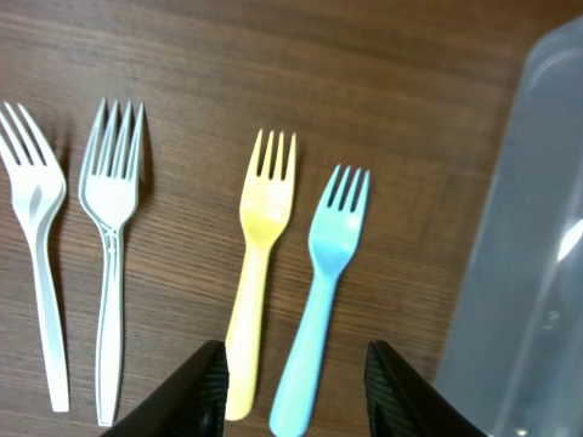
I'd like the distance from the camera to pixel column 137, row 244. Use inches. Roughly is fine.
Roughly 8 in.
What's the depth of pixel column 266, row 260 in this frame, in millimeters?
Roughly 208 mm.
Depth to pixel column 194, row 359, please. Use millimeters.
Roughly 82 mm.
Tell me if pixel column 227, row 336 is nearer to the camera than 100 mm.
No.
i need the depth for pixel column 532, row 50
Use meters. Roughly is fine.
Roughly 0.19 m.
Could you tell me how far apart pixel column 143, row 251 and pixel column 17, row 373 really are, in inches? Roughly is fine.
Roughly 4 in.
